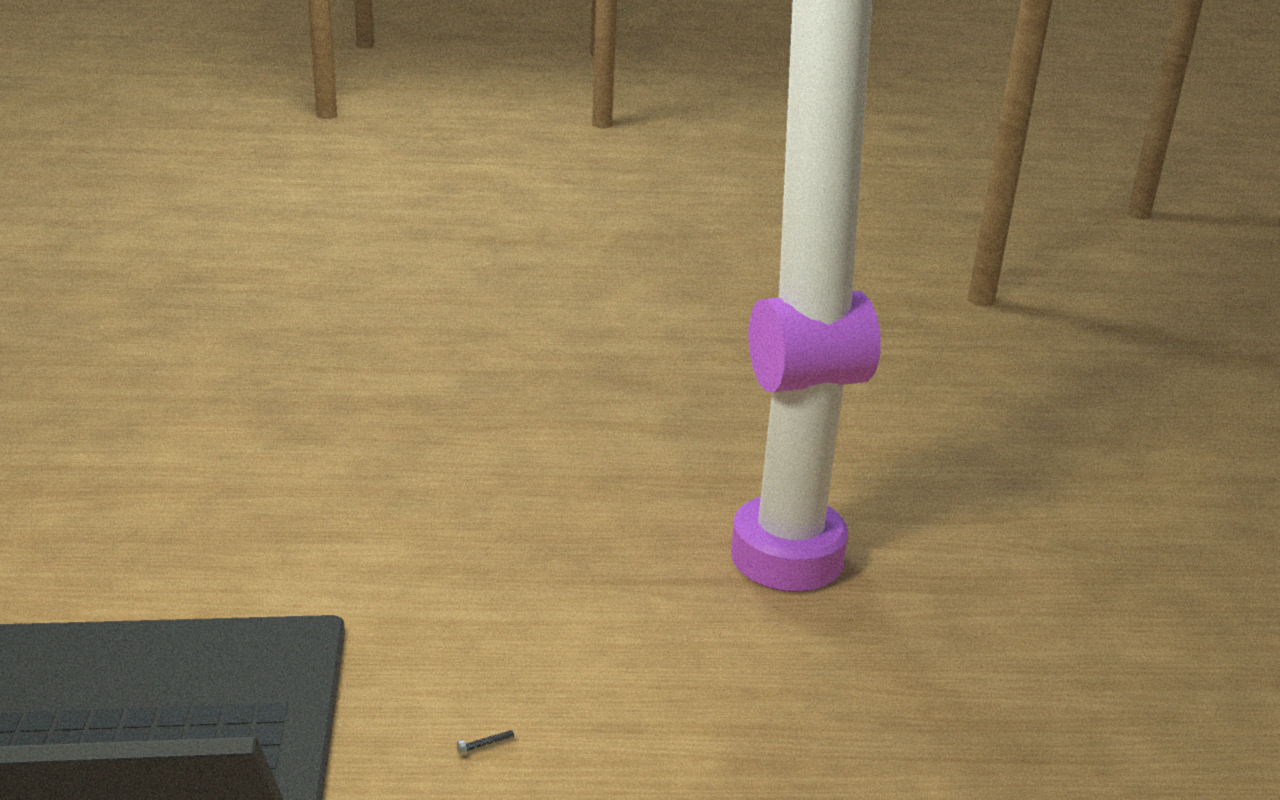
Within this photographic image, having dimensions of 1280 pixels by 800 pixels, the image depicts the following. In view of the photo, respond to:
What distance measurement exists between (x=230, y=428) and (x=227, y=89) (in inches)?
39.08

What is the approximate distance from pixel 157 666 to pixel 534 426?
0.395 meters

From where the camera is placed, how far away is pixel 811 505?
3.047ft

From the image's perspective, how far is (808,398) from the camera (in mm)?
886

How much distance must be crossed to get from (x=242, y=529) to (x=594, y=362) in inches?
15.03

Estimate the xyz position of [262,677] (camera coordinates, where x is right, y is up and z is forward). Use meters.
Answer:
(-0.232, -0.170, 0.824)

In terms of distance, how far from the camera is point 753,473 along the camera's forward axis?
1.083 meters

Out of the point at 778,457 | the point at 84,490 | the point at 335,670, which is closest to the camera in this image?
the point at 335,670

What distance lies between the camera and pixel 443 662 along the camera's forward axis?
86.3cm

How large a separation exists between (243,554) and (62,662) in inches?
6.13

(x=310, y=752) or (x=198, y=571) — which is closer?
(x=310, y=752)

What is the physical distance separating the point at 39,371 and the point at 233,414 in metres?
0.195

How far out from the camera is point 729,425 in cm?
114.9

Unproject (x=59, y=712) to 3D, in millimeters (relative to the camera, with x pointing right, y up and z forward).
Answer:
(-341, -184, 789)

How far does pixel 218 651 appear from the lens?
84.4 centimetres

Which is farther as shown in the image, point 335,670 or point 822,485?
point 822,485

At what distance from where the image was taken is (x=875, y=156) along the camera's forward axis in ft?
5.935

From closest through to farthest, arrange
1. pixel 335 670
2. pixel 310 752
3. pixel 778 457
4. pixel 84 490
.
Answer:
pixel 310 752
pixel 335 670
pixel 778 457
pixel 84 490

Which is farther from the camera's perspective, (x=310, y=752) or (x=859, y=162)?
(x=859, y=162)

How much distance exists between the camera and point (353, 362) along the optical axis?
47.97 inches

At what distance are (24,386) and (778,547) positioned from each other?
0.672 m

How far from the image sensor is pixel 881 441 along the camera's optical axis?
113.7 centimetres

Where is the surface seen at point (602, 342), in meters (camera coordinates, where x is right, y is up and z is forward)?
(-0.036, 0.055, 1.278)
